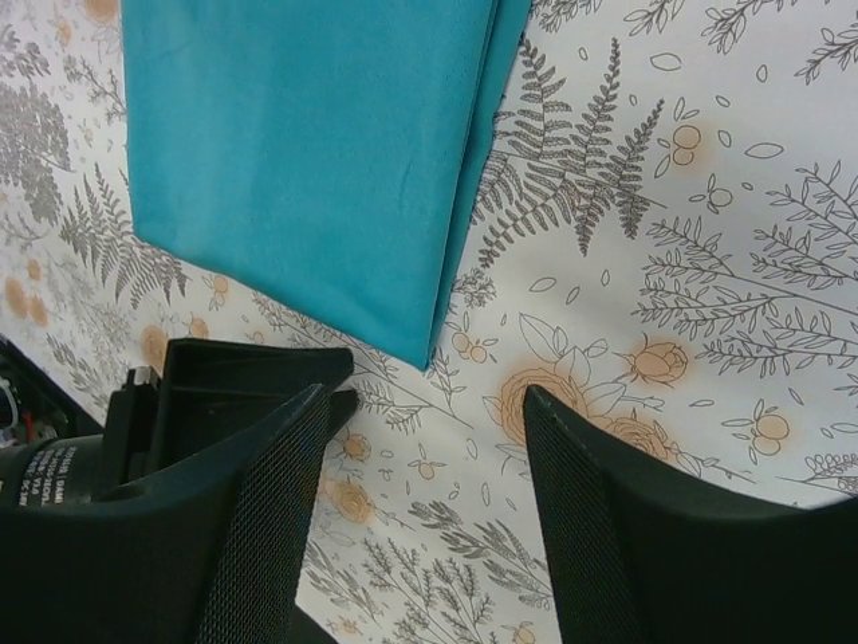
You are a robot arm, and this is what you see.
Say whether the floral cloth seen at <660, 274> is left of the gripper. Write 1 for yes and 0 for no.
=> 0
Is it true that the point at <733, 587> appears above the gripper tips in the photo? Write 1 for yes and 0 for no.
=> 0
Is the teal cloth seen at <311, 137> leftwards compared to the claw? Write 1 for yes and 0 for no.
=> 1
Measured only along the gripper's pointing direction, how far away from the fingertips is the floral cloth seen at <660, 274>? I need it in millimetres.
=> 62
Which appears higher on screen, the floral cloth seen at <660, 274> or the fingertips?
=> the floral cloth seen at <660, 274>
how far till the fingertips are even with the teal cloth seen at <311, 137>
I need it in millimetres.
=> 140
